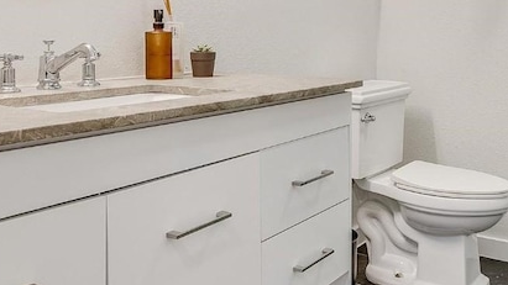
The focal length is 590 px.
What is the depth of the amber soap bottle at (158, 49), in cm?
169.3
